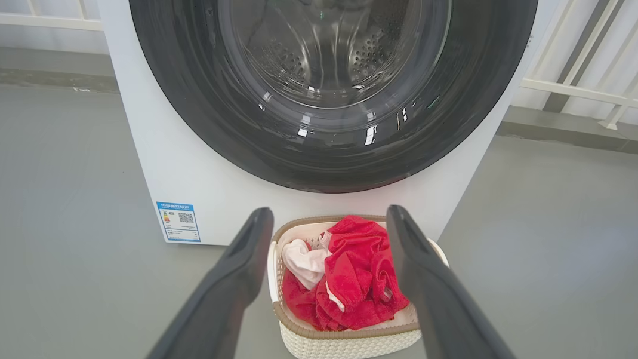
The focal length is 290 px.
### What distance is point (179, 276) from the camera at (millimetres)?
566 millimetres or so.

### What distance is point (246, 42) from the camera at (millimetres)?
412 millimetres or so.

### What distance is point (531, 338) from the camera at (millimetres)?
559 millimetres or so.

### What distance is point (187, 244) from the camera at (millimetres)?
630 millimetres or so.

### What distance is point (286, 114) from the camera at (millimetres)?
471 millimetres or so.

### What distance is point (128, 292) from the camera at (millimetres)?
525 millimetres or so.

